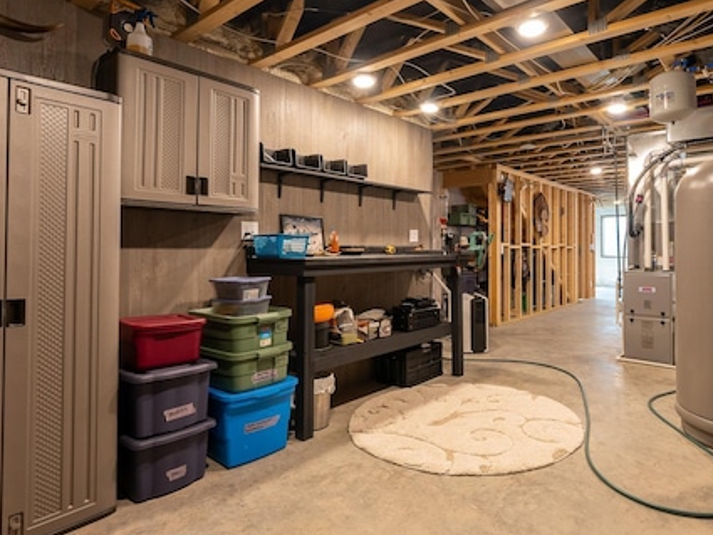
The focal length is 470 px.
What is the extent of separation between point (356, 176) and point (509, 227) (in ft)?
13.3

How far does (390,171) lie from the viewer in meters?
4.46

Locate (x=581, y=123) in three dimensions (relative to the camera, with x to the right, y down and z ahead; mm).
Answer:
(2629, -1679, 5124)

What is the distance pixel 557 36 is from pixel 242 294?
2.57 m

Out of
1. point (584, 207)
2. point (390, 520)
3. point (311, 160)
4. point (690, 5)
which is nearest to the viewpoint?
point (390, 520)

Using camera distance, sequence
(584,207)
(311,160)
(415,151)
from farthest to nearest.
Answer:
(584,207)
(415,151)
(311,160)

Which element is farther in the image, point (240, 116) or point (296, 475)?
point (240, 116)

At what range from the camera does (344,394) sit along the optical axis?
12.4 ft

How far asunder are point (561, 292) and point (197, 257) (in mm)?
7473

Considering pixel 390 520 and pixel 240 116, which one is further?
pixel 240 116

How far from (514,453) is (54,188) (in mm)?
2474

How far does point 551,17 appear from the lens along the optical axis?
2.74 metres

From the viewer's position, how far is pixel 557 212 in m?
8.54

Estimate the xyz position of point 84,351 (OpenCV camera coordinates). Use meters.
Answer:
(-1.10, 0.35, 2.12)

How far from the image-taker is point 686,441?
2466 millimetres

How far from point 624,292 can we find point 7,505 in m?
4.82

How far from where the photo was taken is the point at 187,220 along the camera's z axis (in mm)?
3089

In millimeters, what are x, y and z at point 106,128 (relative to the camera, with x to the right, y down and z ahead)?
(-1020, -580, 2165)

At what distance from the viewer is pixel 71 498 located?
2.07 metres

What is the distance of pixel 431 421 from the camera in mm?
3029

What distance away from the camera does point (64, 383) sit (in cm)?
207

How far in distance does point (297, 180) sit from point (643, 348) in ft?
12.2

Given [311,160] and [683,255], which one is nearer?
[683,255]
